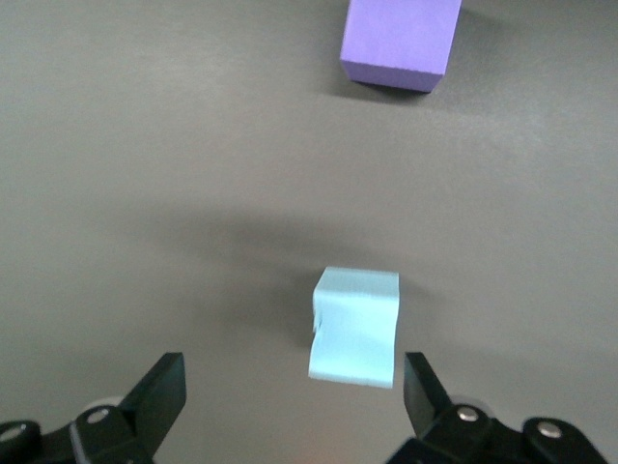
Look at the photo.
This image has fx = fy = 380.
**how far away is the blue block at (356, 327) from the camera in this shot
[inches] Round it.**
10 in

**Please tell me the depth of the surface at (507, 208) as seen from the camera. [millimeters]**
278 mm

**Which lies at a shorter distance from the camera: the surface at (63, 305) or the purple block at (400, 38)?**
the purple block at (400, 38)

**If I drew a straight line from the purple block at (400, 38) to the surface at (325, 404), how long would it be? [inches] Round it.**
12 in

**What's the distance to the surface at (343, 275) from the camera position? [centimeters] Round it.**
30 cm

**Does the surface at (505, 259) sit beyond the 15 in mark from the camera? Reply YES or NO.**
NO

